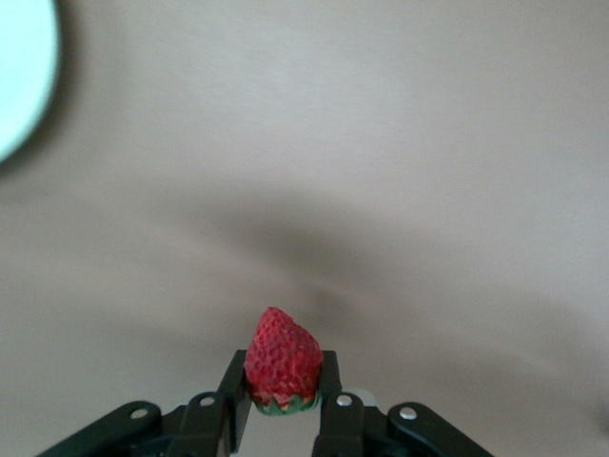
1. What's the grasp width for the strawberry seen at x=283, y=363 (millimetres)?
29 millimetres.
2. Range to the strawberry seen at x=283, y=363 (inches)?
5.2 inches.
